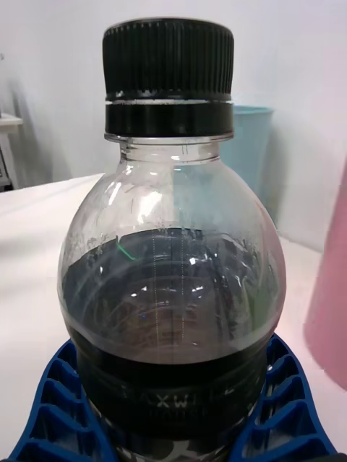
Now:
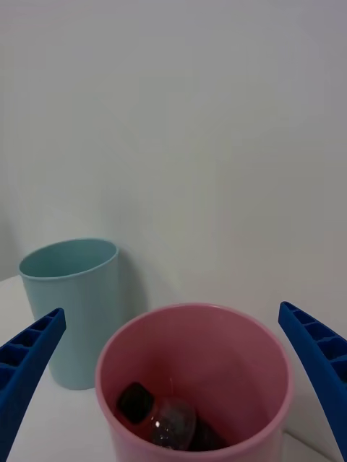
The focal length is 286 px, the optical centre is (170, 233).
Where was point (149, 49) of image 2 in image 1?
out of view
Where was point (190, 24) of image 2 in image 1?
out of view
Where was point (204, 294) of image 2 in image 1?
out of view
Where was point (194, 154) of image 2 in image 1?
out of view
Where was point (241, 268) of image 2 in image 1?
out of view
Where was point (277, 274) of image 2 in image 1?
out of view
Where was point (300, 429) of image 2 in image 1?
out of view
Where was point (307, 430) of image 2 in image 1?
out of view
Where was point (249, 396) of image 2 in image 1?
out of view
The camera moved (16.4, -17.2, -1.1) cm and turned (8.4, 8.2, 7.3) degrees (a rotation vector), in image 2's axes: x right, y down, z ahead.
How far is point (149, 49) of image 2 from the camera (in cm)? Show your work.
Same point in image 1: out of view, so can't triangulate
Estimated depth ≈ 38.2 cm
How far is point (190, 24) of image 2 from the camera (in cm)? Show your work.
Same point in image 1: out of view, so can't triangulate
Estimated depth ≈ 33.5 cm
